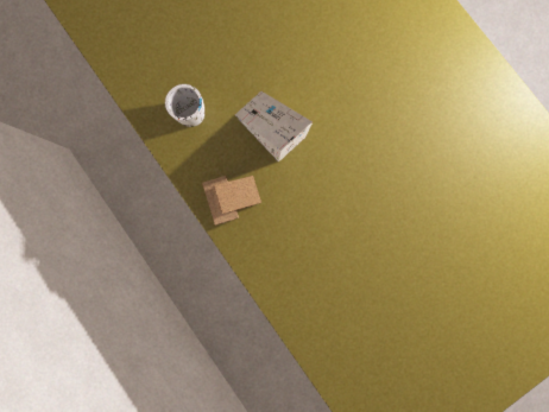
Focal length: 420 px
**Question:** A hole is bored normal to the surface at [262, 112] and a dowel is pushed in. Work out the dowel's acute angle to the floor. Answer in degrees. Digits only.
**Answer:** 46

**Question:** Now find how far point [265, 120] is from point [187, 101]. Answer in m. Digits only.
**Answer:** 0.148

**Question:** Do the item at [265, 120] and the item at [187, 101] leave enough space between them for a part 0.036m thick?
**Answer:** Yes

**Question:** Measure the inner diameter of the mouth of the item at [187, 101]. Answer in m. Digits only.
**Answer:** 0.049

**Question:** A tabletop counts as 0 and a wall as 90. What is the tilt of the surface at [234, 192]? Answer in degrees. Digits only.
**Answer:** 27

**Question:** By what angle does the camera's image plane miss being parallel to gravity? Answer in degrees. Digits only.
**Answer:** 87

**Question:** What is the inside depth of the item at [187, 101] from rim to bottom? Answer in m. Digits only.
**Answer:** 0.060

